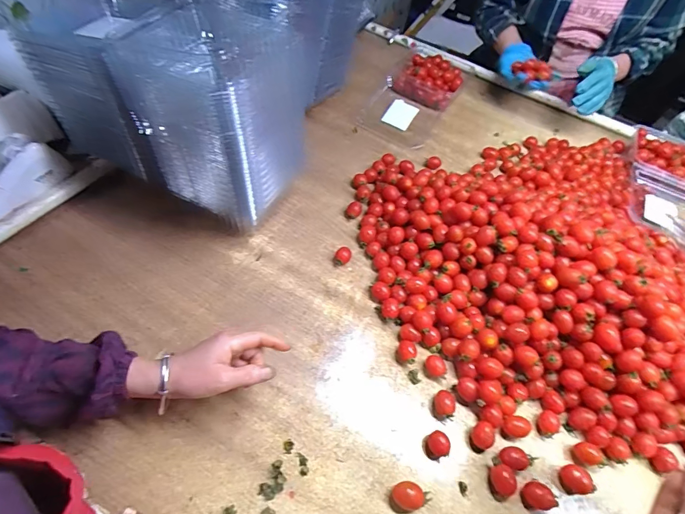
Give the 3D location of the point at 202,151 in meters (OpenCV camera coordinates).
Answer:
(-0.183, -0.137, 0.489)

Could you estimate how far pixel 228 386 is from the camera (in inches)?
16.02

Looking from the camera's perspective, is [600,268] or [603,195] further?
[603,195]

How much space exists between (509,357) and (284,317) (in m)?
0.32

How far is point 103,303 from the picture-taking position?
52.3 cm

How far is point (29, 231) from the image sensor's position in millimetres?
574

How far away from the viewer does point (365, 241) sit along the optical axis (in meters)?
0.64

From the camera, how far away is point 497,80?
102.6 centimetres

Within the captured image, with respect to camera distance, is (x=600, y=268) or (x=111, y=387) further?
(x=600, y=268)

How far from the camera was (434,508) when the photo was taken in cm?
43.6

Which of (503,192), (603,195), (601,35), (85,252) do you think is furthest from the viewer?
(601,35)

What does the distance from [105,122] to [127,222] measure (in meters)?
0.16

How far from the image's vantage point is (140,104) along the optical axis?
479 mm

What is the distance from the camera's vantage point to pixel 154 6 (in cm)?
57.1

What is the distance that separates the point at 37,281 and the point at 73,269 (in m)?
0.04

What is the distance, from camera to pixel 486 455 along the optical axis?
1.547 feet

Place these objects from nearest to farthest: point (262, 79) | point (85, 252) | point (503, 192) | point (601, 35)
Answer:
point (262, 79) → point (85, 252) → point (503, 192) → point (601, 35)

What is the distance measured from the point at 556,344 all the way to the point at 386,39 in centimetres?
94.1

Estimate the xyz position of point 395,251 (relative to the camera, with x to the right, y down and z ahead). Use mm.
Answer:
(88, -9, 625)

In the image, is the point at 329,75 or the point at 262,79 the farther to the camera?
the point at 329,75

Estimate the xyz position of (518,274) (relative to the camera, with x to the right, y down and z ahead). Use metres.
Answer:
(0.253, 0.025, 0.539)

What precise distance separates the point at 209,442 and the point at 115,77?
18.12 inches

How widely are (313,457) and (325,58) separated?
72.7cm
